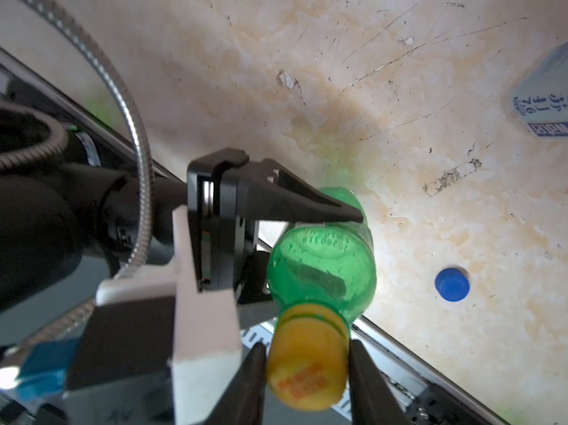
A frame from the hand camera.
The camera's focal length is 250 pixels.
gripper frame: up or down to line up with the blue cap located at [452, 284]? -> down
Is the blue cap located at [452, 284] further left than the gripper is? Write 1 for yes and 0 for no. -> 0
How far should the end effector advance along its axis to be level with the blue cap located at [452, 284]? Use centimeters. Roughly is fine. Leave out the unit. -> 15
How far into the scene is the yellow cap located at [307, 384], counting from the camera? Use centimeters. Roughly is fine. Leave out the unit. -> 8
